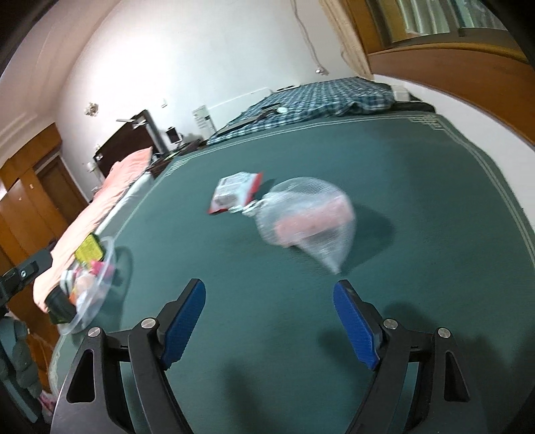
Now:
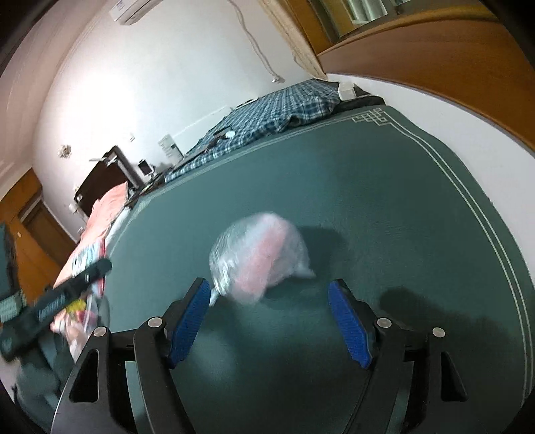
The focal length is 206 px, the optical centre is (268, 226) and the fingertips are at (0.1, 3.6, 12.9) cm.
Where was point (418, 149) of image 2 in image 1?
[470, 157]
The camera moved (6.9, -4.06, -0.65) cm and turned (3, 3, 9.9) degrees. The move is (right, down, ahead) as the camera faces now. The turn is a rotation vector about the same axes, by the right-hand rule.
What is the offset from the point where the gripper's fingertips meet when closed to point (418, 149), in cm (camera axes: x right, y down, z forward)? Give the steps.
Match in image 1: (470, 157)
Lens distortion: too large to triangulate
Estimated depth ≈ 21.0 cm
Right of the camera ≈ 20.4 cm
Down from the camera ≈ -10.5 cm
Offset = (right, down, depth) - fingertips = (20.4, -10.5, 21.0) - (0.1, 3.6, 12.9) = (20.3, -14.1, 8.1) cm
Between the fingers? no
